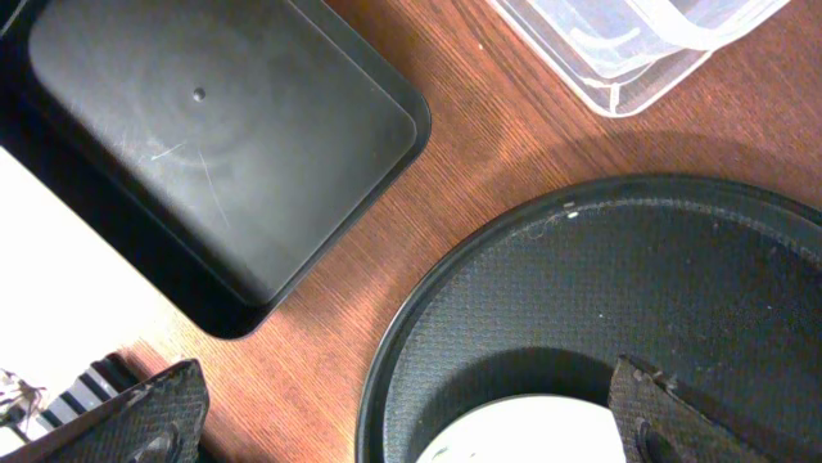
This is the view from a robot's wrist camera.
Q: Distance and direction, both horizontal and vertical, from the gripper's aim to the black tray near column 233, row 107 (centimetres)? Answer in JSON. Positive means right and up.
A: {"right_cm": -11.6, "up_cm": 2.7}
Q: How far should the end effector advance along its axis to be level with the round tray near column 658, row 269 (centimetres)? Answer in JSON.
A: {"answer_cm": 15.6}
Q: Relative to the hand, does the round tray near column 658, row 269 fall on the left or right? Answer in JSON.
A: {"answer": "right"}
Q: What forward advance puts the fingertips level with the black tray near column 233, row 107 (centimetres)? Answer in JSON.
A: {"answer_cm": 20.7}
